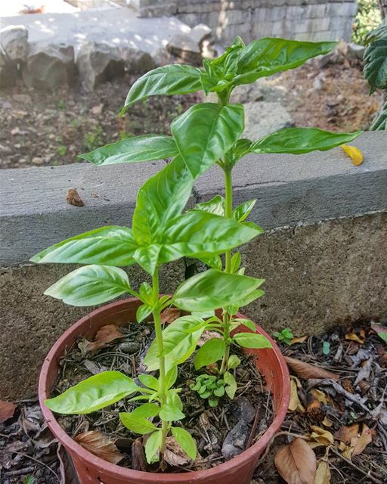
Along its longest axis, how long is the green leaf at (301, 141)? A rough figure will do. approx. 98 millimeters
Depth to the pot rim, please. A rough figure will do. approx. 708 millimeters
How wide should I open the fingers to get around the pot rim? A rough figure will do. approx. 223 millimeters
